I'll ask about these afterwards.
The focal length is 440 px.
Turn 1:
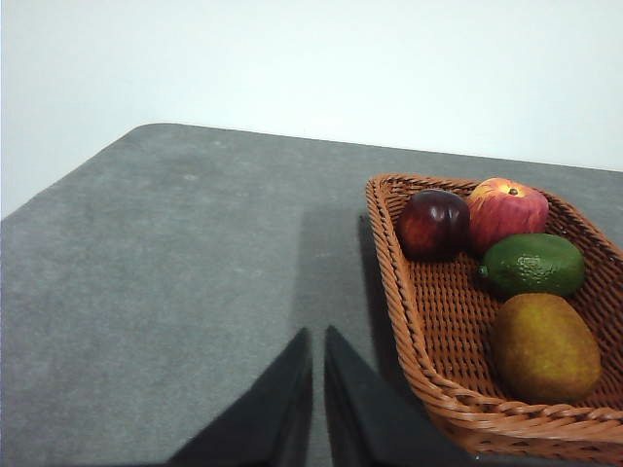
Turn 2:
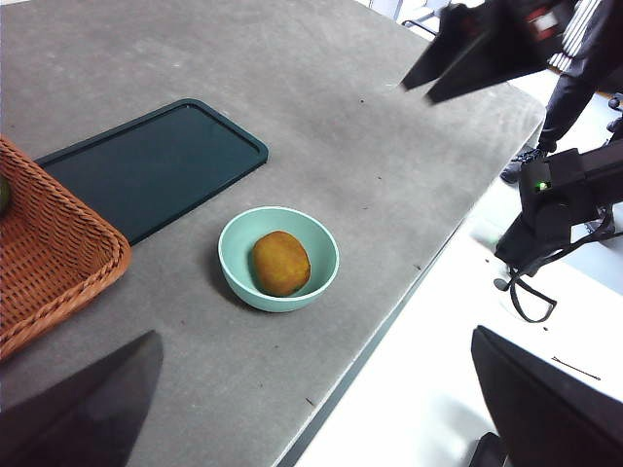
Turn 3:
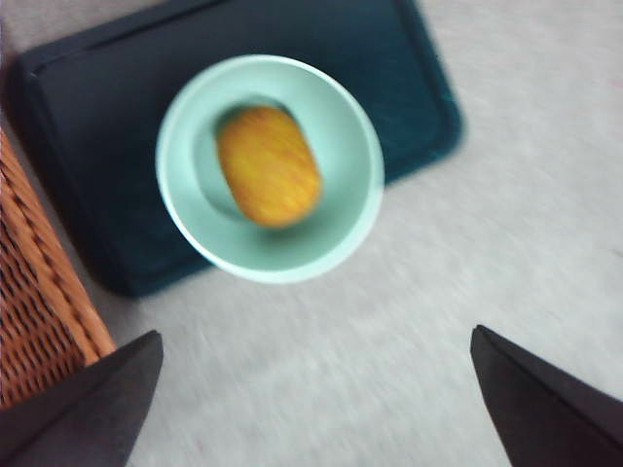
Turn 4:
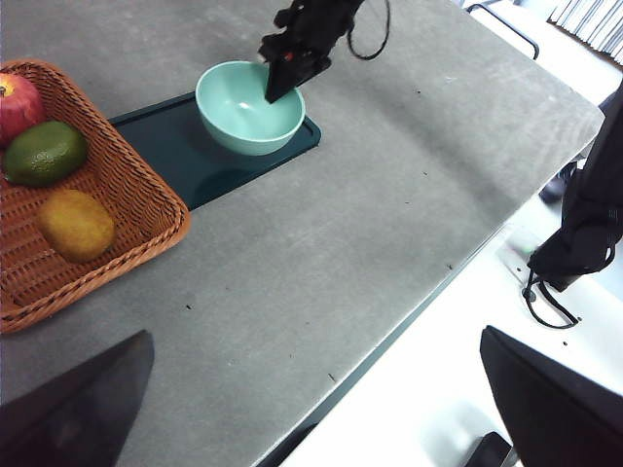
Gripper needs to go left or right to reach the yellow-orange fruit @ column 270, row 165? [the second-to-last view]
left

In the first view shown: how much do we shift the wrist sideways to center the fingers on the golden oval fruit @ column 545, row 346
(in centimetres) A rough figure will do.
13 centimetres right

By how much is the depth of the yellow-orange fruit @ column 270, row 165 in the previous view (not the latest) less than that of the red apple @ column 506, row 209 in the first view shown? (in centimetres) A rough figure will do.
12 centimetres

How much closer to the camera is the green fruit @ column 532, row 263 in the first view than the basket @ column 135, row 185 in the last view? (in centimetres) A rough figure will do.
12 centimetres

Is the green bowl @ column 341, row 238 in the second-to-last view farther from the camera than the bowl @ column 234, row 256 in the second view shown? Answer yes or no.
no

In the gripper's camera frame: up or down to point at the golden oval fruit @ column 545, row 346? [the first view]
down

